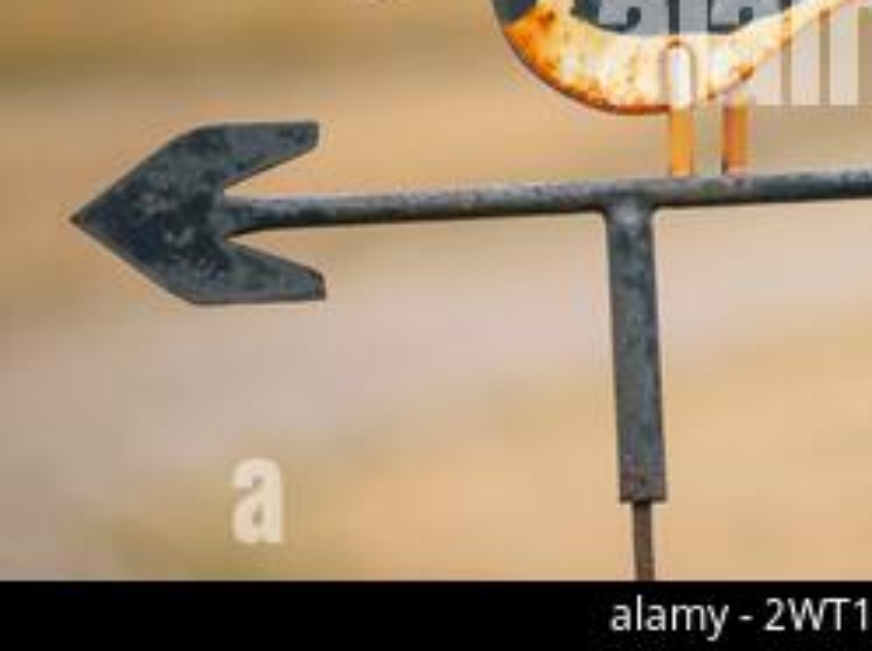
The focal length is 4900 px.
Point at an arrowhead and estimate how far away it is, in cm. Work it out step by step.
Location: (201, 215)
Edges: (78, 225), (316, 141)
Size in the image = √((316 − 78)² + (225 − 141)²) = 252 px
Real size ≈ 10.9 cm
Distance from the camera = focal length × real size ÷ size in the image = 4900 × 10.9 ÷ 252 = 211.9 cm
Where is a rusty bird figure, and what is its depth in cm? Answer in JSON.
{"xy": [642, 19], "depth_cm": 208.9}
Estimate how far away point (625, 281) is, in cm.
207.1
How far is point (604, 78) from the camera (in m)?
2.091
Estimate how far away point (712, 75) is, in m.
2.086
